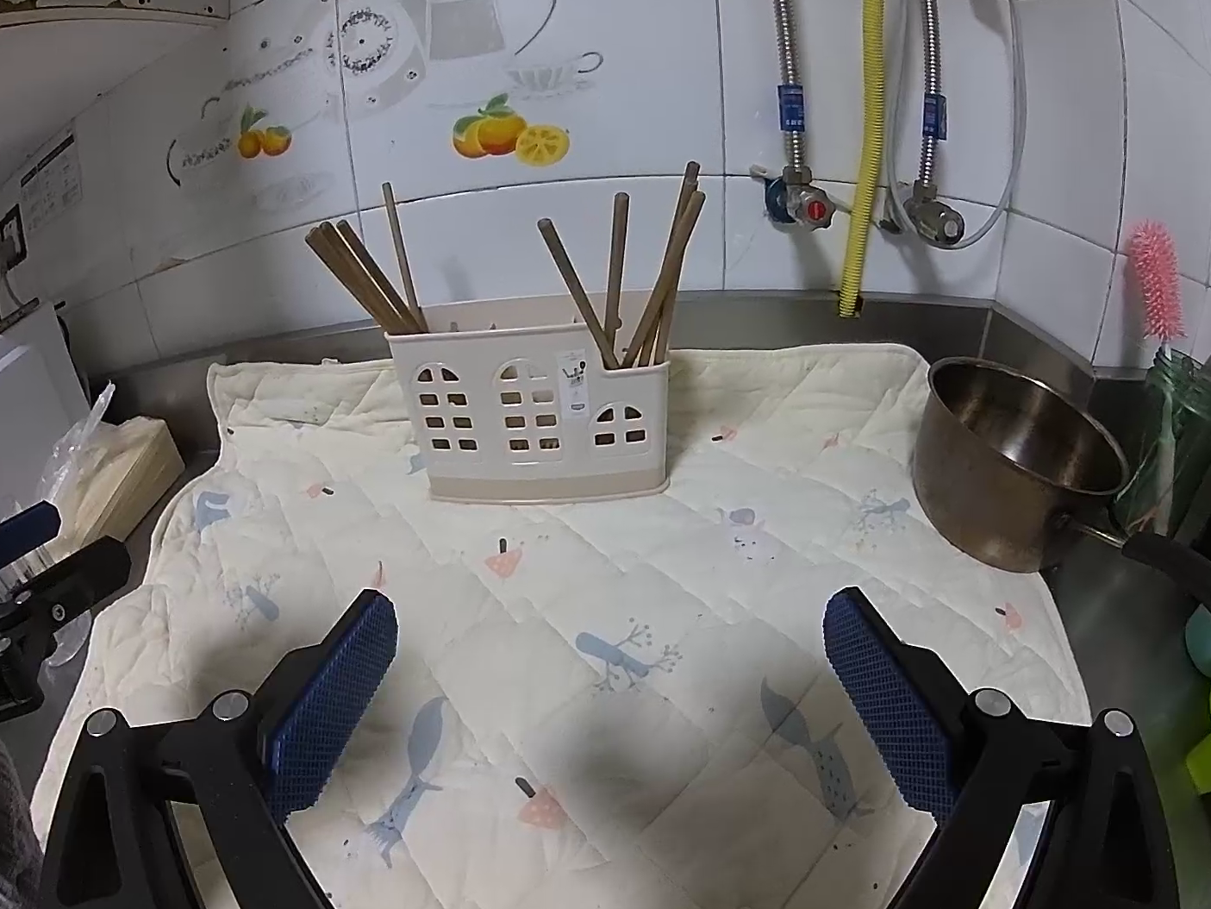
- Suppose the steel saucepan gets nudged to the left in the picture; would it end up more centred?
- Yes.
- Swinging the camera left or right would put the steel saucepan farther from the centre of view. Which is it?
- Left.
